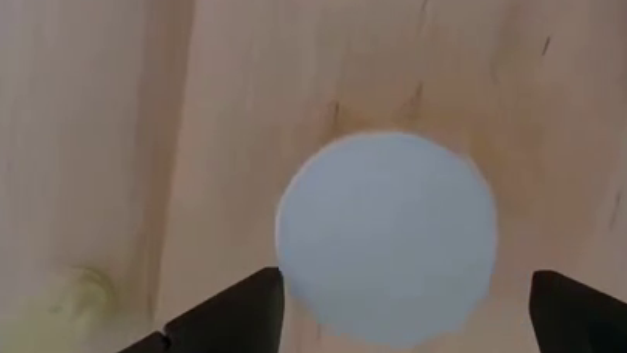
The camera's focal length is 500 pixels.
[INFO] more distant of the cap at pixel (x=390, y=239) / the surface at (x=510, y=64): The surface at (x=510, y=64)
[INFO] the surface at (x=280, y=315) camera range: 10.7 cm
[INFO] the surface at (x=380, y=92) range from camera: 16.0 cm
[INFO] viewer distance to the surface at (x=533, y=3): 14.9 cm
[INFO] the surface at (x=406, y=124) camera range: 16.1 cm
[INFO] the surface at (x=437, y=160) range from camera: 9.5 cm
